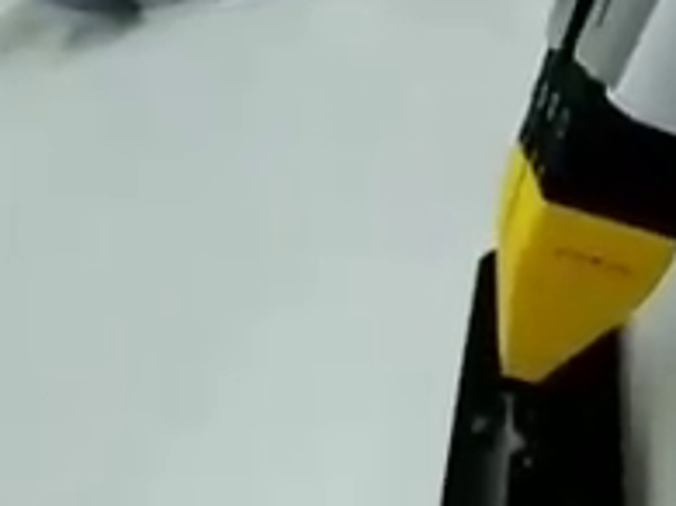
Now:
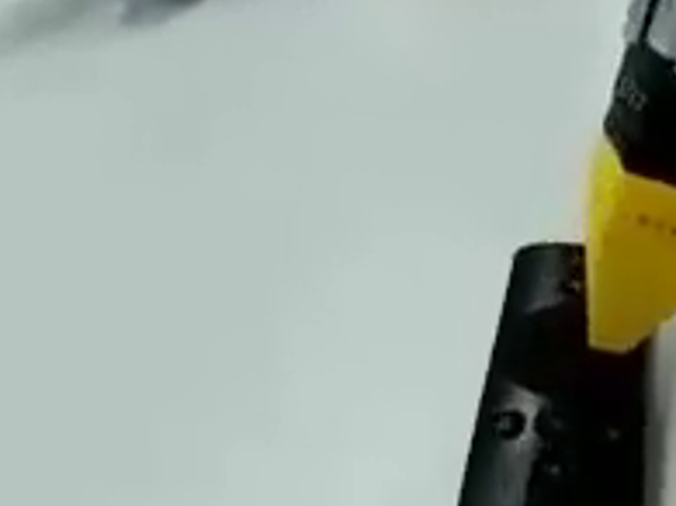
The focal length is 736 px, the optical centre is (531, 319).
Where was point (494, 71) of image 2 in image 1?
[439, 78]
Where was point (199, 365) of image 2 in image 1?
[169, 384]
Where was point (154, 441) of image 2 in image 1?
[130, 463]
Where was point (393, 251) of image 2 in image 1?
[354, 260]
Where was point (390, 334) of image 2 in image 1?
[357, 342]
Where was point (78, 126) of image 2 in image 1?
[27, 154]
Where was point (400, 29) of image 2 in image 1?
[343, 42]
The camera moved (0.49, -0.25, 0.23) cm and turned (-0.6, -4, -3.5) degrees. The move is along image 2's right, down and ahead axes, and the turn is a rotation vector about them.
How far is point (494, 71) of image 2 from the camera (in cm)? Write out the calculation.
In image 1: (439, 78)
Lens distortion: too large to triangulate
Depth ~ 33.8 cm
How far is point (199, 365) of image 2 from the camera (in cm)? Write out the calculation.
In image 1: (169, 384)
Lens distortion: too large to triangulate
Depth ~ 19.3 cm
